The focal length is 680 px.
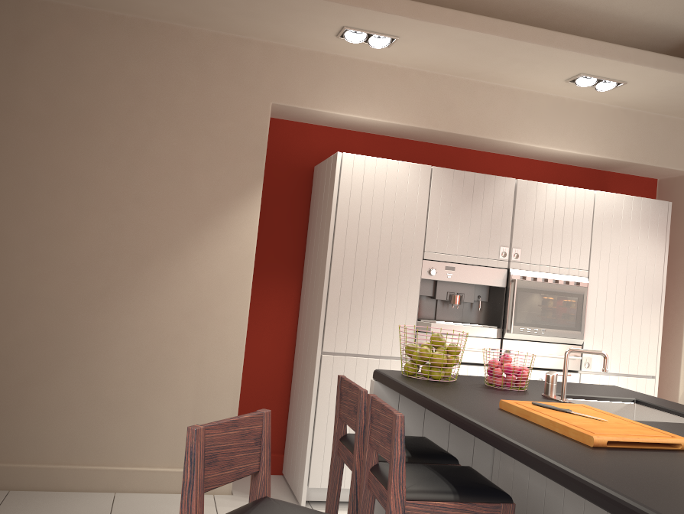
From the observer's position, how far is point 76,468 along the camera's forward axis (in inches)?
165

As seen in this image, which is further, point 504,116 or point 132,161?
point 504,116

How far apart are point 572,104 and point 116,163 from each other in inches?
131

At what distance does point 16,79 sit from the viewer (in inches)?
163

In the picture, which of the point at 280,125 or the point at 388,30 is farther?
the point at 280,125

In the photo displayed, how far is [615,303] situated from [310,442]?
2374 millimetres

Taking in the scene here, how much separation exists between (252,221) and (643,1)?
282 centimetres

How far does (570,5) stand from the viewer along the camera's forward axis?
4.21 metres

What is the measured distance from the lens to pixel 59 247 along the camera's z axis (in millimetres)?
4205

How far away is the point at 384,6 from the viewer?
3863mm

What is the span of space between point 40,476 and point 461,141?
12.0 feet

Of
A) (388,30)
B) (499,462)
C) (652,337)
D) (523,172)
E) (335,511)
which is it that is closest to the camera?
(335,511)

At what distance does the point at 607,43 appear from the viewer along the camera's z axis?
423cm

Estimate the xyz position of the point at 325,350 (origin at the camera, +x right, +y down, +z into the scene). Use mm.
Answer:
(-102, 593, 4313)

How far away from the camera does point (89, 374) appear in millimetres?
4245

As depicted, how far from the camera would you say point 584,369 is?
15.7 feet

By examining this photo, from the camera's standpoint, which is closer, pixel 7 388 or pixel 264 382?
pixel 7 388

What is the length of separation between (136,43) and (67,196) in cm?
107

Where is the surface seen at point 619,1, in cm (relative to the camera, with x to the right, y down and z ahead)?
(171, -158, 415)

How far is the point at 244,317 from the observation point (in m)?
4.49

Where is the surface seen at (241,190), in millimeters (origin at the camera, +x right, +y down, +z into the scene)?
(-669, -444, 4488)

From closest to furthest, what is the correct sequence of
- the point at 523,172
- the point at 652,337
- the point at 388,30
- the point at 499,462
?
the point at 499,462 < the point at 388,30 < the point at 652,337 < the point at 523,172

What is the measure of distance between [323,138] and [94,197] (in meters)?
1.72
